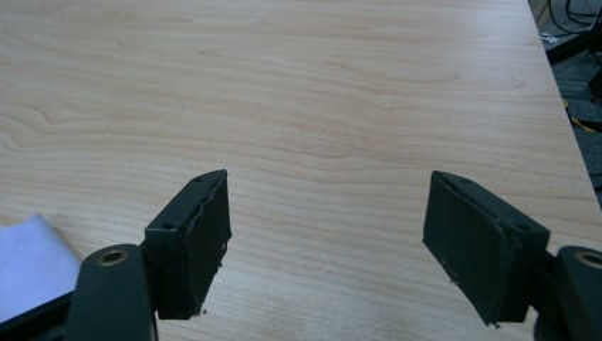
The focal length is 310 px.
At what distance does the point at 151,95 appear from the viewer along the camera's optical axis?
240mm

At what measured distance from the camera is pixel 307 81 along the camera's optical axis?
23.4cm

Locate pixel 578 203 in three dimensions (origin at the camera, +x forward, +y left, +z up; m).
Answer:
(0.154, -0.139, -0.017)

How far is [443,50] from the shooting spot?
24.5 cm

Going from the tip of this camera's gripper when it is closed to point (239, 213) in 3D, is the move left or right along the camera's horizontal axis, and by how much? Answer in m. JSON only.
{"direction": "left", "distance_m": 0.042}

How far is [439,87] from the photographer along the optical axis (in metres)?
0.217

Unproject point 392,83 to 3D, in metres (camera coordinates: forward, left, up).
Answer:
(0.224, -0.067, 0.063)

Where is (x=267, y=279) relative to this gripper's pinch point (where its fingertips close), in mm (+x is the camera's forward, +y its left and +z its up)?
(31, 24, -44)

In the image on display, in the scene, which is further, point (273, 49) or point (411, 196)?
point (273, 49)

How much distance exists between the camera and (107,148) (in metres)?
0.207

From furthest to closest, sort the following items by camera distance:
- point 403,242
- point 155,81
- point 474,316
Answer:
point 155,81 > point 403,242 > point 474,316

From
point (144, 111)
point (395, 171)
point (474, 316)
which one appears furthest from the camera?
point (144, 111)

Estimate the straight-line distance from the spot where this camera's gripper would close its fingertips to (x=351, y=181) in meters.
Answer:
0.064

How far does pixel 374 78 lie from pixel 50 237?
0.221 meters

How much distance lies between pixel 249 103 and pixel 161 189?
0.284 ft

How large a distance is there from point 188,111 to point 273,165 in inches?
3.38

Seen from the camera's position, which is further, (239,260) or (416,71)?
(416,71)

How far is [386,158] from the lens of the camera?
182 mm

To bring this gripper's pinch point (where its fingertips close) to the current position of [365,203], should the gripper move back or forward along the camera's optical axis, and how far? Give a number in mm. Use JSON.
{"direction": "forward", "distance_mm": 51}

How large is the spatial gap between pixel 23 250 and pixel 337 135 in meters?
0.177

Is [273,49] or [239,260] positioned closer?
[239,260]

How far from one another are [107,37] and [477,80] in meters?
0.339

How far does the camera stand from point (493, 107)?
20.1 cm

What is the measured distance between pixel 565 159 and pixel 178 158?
0.744 feet

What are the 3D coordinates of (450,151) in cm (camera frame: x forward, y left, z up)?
(18.1, -8.8, 1.1)

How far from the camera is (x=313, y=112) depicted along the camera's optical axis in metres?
0.211

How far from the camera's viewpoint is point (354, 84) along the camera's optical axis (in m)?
0.227
